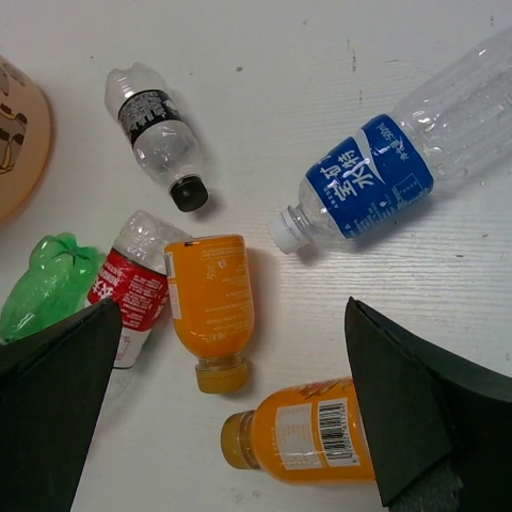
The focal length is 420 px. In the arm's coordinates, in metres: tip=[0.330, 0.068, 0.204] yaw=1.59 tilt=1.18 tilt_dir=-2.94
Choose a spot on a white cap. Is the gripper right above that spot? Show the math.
White cap: pixel (286, 234)
Going straight down, the gripper lands at: (341, 341)
Offset right in the image ≈ -0.028 m
Offset up in the image ≈ 0.076 m
Image right, in the arm's axes = (cos(yaw), sin(yaw)) = (cos(1.59), sin(1.59)) = (-0.019, 1.000)
Image up, in the arm's axes = (-sin(yaw), cos(yaw)) = (-1.000, -0.019)
Move = offset right × image right + offset up × image up = -0.028 × (-0.019, 1.000) + 0.076 × (-1.000, -0.019) = (-0.075, -0.029) m
Goal = tip + move = (0.330, 0.068) + (-0.075, -0.029) = (0.255, 0.039) m
Length of the move = √((-0.075)² + (-0.029)²) = 0.080 m
Lined up (within 0.02 m)? 0.080 ≥ 0.02, so no
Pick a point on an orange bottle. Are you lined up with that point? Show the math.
Orange bottle: pixel (305, 436)
Going straight down, the gripper lands at: (341, 341)
Offset right in the image ≈ -0.011 m
Offset up in the image ≈ -0.061 m
Image right, in the arm's axes = (cos(yaw), sin(yaw)) = (cos(1.59), sin(1.59)) = (-0.019, 1.000)
Image up, in the arm's axes = (-sin(yaw), cos(yaw)) = (-1.000, -0.019)
Move = offset right × image right + offset up × image up = -0.011 × (-0.019, 1.000) + (-0.061) × (-1.000, -0.019) = (0.061, -0.010) m
Goal = tip + move = (0.330, 0.068) + (0.061, -0.010) = (0.391, 0.058) m
Length of the move = √(0.061² + (-0.010)²) = 0.062 m
Lined up (within 0.02 m)? 0.062 ≥ 0.02, so no
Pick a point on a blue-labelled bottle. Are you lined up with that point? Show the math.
Blue-labelled bottle: pixel (490, 104)
Going straight down, the gripper lands at: (341, 341)
Offset right in the image ≈ 0.114 m
Offset up in the image ≈ 0.147 m
Image right, in the arm's axes = (cos(yaw), sin(yaw)) = (cos(1.59), sin(1.59)) = (-0.019, 1.000)
Image up, in the arm's axes = (-sin(yaw), cos(yaw)) = (-1.000, -0.019)
Move = offset right × image right + offset up × image up = 0.114 × (-0.019, 1.000) + 0.147 × (-1.000, -0.019) = (-0.149, 0.111) m
Goal = tip + move = (0.330, 0.068) + (-0.149, 0.111) = (0.181, 0.179) m
Length of the move = √((-0.149)² + 0.111²) = 0.186 m
Lined up (within 0.02 m)? 0.186 ≥ 0.02, so no
